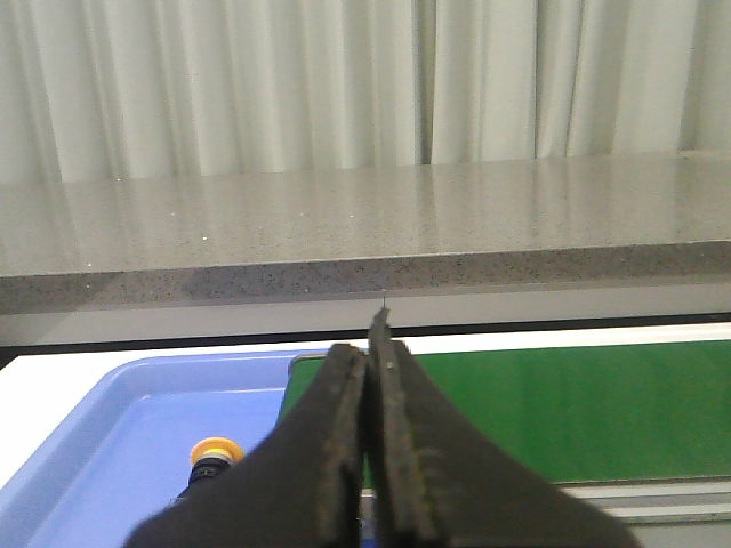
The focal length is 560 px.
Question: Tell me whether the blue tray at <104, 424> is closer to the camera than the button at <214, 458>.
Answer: no

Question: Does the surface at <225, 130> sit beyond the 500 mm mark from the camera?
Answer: yes

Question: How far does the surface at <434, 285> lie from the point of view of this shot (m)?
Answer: approx. 0.609 m

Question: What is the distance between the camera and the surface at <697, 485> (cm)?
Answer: approx. 29.5 cm

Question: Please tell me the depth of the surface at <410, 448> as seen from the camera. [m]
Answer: approx. 0.076 m

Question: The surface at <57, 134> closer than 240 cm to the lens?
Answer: yes

